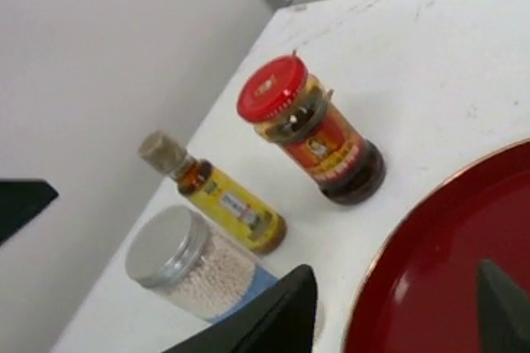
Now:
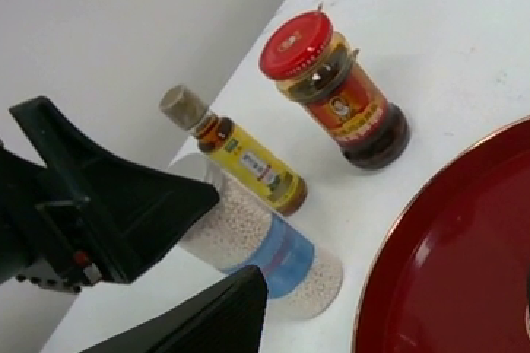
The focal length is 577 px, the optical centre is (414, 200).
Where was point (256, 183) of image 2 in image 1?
[236, 223]
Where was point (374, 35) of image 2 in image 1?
[347, 73]
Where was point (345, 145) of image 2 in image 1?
[323, 183]
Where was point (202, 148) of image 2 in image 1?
[181, 191]
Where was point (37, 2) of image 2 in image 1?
[10, 50]
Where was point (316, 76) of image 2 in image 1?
[292, 118]
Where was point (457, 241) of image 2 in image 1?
[436, 273]
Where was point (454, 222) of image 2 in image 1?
[433, 254]
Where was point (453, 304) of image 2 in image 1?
[435, 335]
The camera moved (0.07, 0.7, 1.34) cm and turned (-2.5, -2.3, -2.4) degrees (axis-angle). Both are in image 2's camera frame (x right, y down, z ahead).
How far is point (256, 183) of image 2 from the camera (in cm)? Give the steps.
In image 1: (236, 223)
Lens distortion: small
Without the rotation = (236, 223) rotated by (2.5, 2.3, 2.4) degrees = (261, 191)
Shift in y = 191 − 183 = 8 px, too small to triangulate
Depth ≈ 50.7 cm
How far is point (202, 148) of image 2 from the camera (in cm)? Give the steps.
In image 1: (181, 191)
Lens distortion: small
Without the rotation = (181, 191) rotated by (2.5, 2.3, 2.4) degrees = (208, 157)
Shift in y = 157 − 148 = 9 px, too small to triangulate
Depth ≈ 47.9 cm
